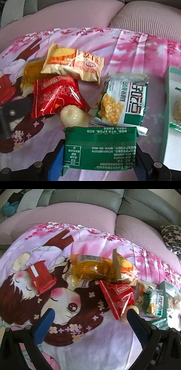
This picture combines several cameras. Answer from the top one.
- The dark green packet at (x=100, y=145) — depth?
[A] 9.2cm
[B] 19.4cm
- A
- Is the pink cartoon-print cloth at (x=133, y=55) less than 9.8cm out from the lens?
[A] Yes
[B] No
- B
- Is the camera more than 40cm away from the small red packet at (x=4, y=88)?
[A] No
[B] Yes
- A
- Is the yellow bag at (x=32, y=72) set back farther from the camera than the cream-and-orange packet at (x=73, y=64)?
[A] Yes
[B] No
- A
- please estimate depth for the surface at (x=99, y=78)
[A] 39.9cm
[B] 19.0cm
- B
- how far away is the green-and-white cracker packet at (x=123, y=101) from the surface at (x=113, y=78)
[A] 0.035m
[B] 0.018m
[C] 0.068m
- A
